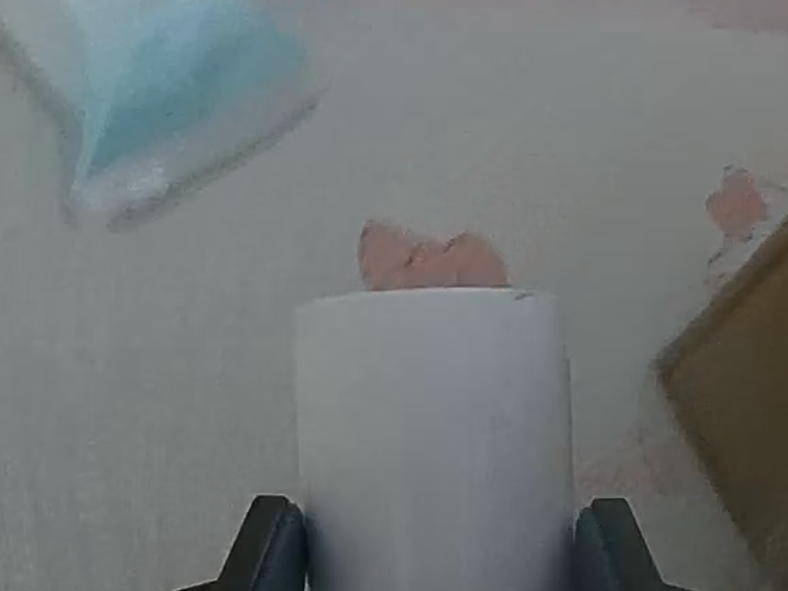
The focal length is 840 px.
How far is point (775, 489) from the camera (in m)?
0.259
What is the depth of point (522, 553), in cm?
11.0
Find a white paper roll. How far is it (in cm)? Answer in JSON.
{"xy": [436, 573], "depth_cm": 10.7}
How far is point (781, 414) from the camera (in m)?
0.255
